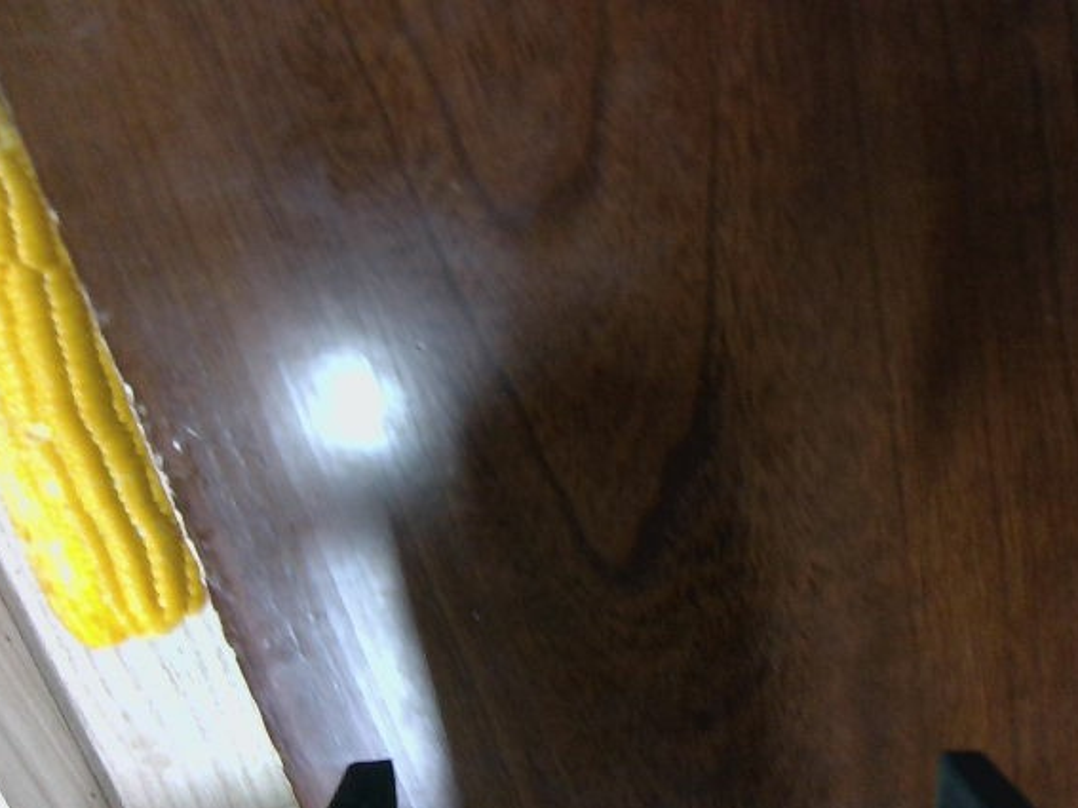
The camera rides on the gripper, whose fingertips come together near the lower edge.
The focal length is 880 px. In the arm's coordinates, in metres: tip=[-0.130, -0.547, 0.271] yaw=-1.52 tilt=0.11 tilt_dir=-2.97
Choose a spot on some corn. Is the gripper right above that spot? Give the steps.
Corn: pixel (80, 483)
Going straight down, the gripper lands at: (637, 626)
Error right in the image ≈ -0.164 m
Error up in the image ≈ 0.029 m
Image right, in the arm's axes = (cos(yaw), sin(yaw)) = (cos(-1.52), sin(-1.52)) = (0.051, -0.999)
Image up, in the arm's axes = (-sin(yaw), cos(yaw)) = (0.999, 0.051)
Move = error right · image right + error up · image up = -0.164 · (0.051, -0.999) + 0.029 · (0.999, 0.051) = (0.021, 0.165) m
New position = tip + move = (-0.130, -0.547) + (0.021, 0.165) = (-0.109, -0.382) m
Length of the move = √(0.021² + 0.165²) = 0.166 m
Lined up (within 0.02 m)? 0.166 ≥ 0.02, so no
